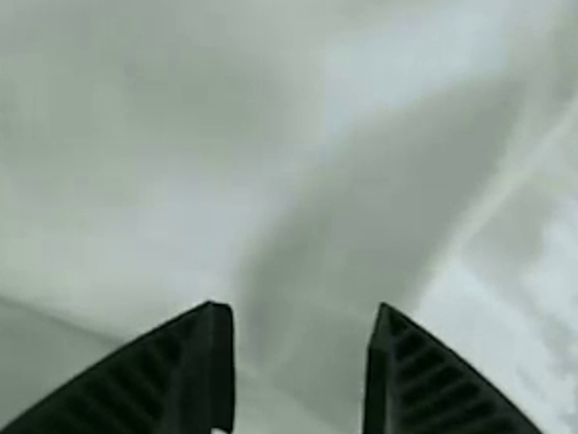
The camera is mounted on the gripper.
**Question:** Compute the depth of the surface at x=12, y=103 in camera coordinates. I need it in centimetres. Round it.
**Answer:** That's 18 cm.

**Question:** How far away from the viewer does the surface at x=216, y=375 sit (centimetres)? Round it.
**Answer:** Roughly 13 cm from the viewpoint.

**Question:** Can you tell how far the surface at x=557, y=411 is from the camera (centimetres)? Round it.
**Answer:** Maybe 19 cm.

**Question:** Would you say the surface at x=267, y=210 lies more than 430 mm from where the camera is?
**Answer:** No

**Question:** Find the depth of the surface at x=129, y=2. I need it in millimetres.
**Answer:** That's 176 mm.

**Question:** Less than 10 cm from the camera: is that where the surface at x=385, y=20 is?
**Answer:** No

